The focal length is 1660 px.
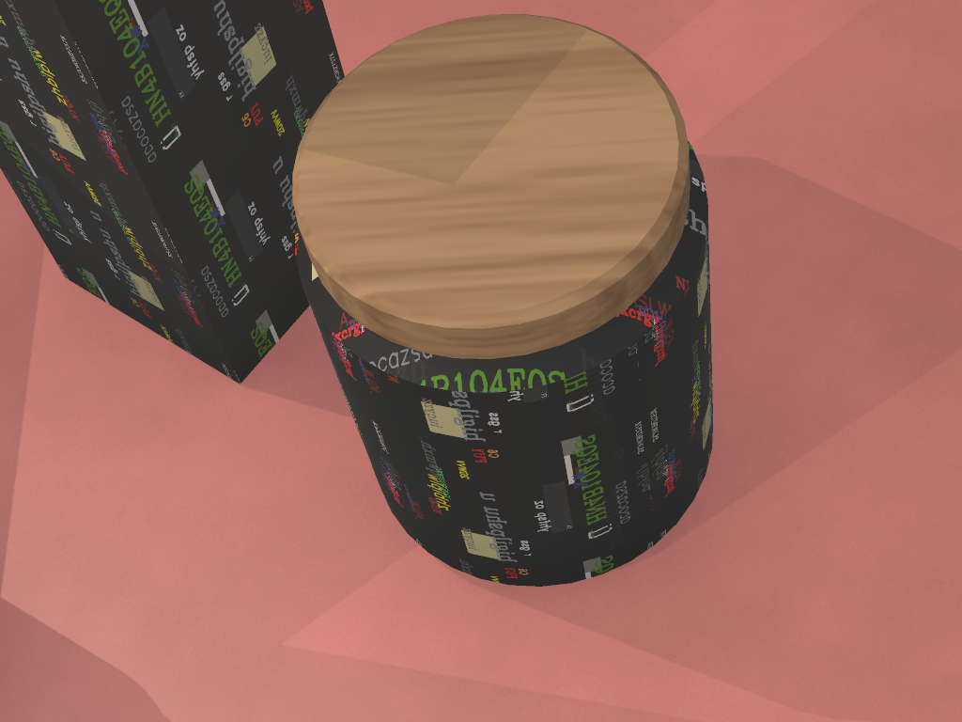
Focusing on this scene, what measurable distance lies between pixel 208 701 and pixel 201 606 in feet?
0.09

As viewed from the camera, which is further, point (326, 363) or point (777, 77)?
point (777, 77)

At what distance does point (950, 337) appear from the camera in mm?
439

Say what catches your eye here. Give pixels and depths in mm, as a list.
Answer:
- jar [514,291]: 319 mm

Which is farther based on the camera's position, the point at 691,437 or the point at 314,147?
the point at 691,437

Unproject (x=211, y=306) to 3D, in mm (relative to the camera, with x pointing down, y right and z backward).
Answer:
(-14, -70, -430)

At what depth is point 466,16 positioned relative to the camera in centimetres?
52.4

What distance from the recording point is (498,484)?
0.36 metres

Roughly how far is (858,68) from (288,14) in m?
0.18

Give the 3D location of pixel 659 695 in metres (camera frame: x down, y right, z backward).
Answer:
(0.080, 0.043, -0.397)

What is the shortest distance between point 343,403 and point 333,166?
4.82 inches

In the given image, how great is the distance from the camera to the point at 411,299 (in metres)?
0.32

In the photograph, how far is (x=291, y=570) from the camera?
0.43 metres

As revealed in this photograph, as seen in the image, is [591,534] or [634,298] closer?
[634,298]

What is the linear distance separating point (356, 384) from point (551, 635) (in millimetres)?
92

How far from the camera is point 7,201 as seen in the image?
0.51 m

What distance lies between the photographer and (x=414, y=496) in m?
0.39

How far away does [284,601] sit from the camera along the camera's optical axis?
0.42 metres
